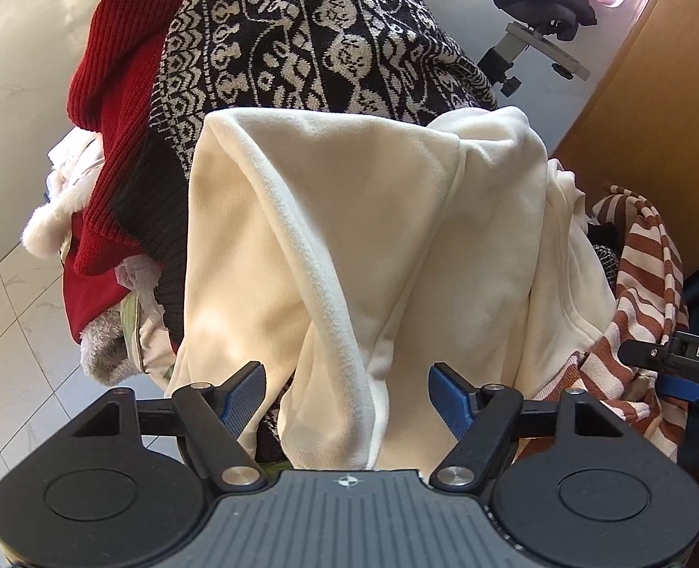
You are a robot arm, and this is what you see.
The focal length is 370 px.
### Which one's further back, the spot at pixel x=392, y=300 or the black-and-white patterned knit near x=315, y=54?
the black-and-white patterned knit near x=315, y=54

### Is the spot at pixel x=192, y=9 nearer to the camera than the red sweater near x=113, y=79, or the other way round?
the spot at pixel x=192, y=9

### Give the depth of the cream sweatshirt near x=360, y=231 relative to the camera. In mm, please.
141 mm

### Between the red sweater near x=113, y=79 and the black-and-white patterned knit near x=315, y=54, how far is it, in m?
0.189 m

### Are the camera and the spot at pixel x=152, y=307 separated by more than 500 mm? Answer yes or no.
no

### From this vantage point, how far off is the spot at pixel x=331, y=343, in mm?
101 mm

